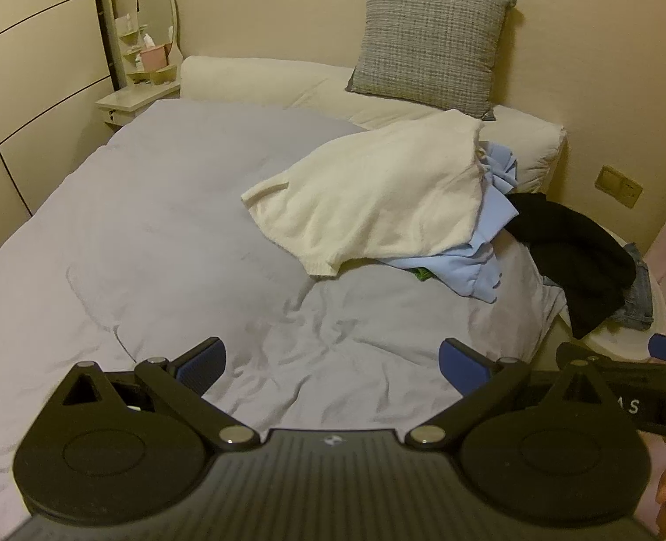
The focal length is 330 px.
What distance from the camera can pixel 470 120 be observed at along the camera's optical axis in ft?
2.011

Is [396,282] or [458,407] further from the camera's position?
[396,282]

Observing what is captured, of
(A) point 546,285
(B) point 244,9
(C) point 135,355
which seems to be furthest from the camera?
(B) point 244,9

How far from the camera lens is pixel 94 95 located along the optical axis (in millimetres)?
1184

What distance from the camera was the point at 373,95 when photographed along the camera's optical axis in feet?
2.771

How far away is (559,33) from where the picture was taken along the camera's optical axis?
0.553m

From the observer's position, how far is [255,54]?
1.115 m

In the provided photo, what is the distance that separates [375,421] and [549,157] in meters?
0.787

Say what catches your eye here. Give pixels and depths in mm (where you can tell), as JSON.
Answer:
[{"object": "checked cushion", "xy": [431, 44], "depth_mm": 685}, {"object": "oval mirror", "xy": [157, 12]}, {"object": "dressing table", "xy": [132, 100], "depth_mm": 1279}, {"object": "bed", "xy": [163, 227], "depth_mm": 639}]

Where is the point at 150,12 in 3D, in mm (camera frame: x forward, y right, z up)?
(1104, -989, 1355)

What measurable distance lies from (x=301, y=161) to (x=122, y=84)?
1499mm

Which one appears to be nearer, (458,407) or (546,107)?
(458,407)

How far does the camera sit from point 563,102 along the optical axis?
0.684 meters

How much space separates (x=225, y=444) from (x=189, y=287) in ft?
1.754

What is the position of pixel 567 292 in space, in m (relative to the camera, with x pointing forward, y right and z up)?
(0.596, 0.528, -0.054)

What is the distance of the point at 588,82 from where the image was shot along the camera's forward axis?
0.597m

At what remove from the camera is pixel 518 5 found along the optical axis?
0.562 metres

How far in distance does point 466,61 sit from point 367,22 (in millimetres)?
333
